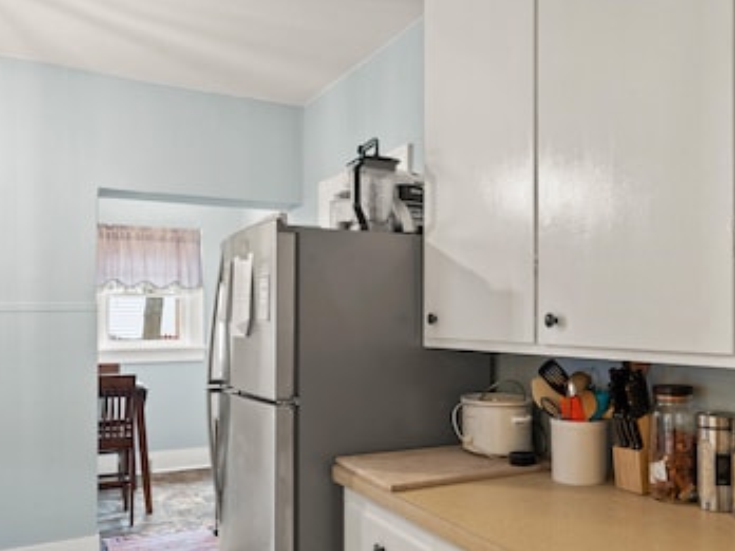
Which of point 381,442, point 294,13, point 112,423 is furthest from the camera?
point 112,423

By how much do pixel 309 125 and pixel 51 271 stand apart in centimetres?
158

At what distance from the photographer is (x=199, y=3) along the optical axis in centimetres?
301

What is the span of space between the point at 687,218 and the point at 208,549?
11.3ft

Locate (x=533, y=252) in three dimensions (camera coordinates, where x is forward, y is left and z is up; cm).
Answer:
(177, -42, 6)

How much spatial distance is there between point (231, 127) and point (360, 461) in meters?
2.66

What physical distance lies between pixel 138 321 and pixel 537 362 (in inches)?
186

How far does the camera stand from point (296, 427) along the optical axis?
79.1 inches

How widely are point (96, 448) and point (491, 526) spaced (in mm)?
2859

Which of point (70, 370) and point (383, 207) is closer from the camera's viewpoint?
point (383, 207)

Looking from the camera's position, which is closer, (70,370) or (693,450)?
(693,450)

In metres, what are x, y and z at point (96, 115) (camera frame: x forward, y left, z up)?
(3.85, 1.36, 0.80)

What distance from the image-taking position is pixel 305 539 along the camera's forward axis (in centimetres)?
200

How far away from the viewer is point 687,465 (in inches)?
61.7

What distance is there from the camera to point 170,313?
6.32m

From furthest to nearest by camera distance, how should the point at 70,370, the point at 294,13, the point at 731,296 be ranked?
the point at 70,370, the point at 294,13, the point at 731,296

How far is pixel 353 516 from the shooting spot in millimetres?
1939

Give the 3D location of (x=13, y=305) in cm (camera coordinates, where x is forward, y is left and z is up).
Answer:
(361, 169, -16)

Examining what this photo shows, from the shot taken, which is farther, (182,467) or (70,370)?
(182,467)

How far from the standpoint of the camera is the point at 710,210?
50.9 inches

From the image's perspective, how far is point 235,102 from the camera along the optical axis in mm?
4183

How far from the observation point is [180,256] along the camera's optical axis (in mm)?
6292

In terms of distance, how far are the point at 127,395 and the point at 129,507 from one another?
2.33 ft
